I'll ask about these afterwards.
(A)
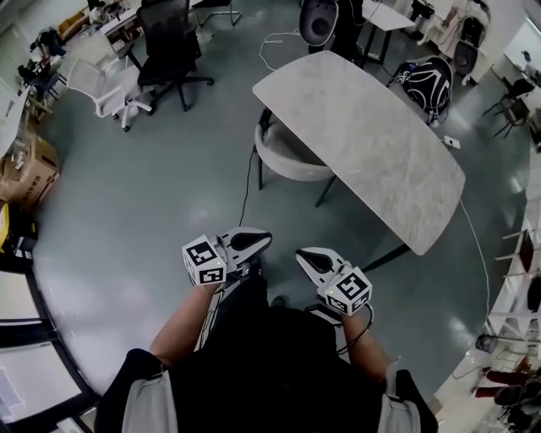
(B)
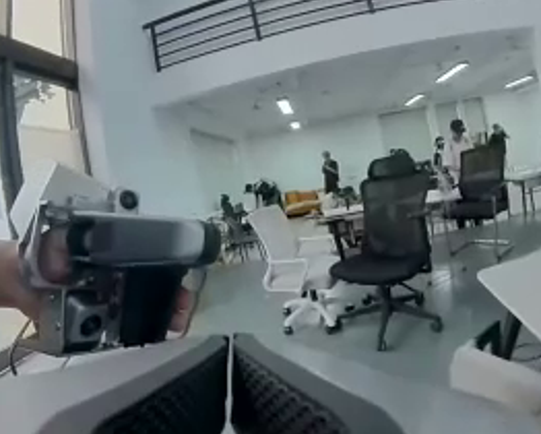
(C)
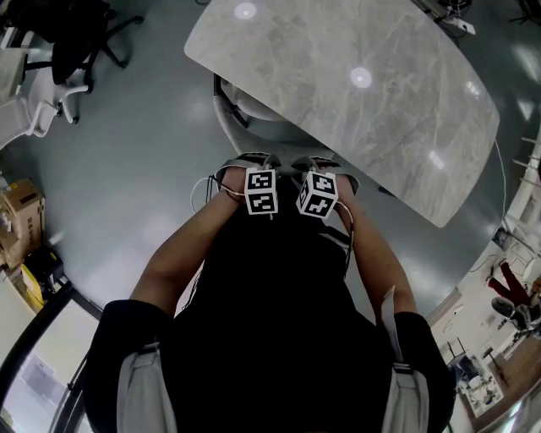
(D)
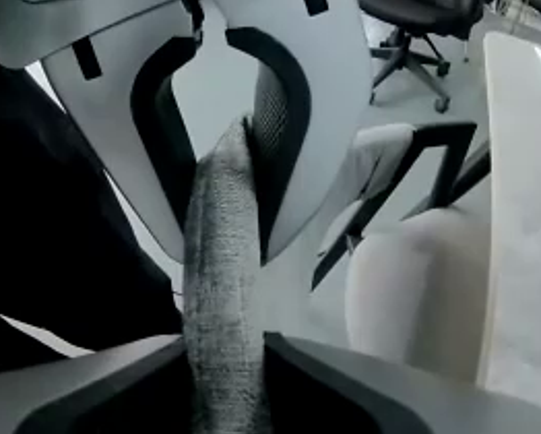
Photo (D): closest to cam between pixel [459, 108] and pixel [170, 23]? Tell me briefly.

The closer one is pixel [170, 23].

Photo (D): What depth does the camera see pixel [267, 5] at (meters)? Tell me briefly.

Looks like 0.08 metres.

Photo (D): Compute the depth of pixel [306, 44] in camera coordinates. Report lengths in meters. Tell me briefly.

About 0.09 metres from the camera.

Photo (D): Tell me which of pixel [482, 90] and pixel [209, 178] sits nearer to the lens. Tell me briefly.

I'd say pixel [209, 178].

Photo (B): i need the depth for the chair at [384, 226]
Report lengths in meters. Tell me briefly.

Close to 2.12 metres.

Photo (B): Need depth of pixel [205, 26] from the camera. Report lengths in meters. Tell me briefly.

Close to 3.76 metres.

